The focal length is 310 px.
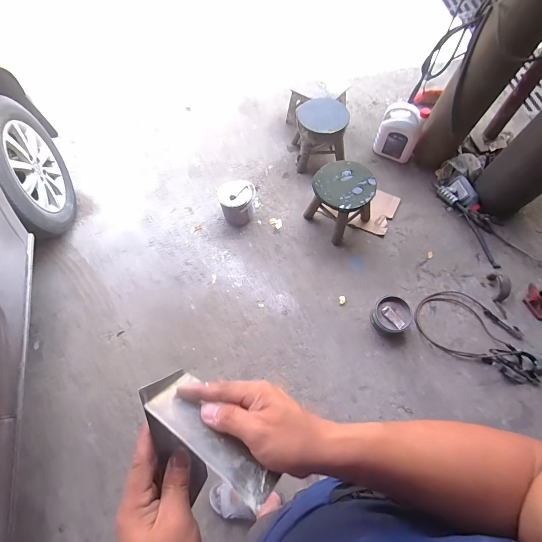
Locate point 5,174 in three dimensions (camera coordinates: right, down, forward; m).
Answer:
(-1.056, -0.384, 1.244)

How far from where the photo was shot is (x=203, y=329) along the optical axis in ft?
4.69

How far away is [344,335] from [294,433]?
46.12 inches

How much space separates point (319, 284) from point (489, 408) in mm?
825

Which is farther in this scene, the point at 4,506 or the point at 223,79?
the point at 223,79

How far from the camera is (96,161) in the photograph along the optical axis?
194.1 cm

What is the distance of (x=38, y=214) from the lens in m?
1.37

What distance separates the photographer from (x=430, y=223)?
1.64 meters

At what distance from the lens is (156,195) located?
1.76 meters

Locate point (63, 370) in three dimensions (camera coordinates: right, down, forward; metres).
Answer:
(-0.892, 0.427, 1.347)

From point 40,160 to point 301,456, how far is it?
73.71 inches

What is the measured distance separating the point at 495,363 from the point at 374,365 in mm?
490

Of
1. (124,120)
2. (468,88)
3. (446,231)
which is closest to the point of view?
(468,88)

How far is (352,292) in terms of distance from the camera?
4.771ft

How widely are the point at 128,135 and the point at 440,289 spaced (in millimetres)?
2134

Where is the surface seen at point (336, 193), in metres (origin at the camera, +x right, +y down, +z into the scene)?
(0.286, -0.339, 1.365)

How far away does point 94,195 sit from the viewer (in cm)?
179.2

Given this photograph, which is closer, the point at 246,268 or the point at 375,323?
the point at 375,323

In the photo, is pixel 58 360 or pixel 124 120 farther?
pixel 124 120

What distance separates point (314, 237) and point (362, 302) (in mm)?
403

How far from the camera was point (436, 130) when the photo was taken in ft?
5.15

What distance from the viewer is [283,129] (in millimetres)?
1899

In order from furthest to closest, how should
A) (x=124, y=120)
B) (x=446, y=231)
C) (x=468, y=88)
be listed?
(x=124, y=120) > (x=446, y=231) > (x=468, y=88)
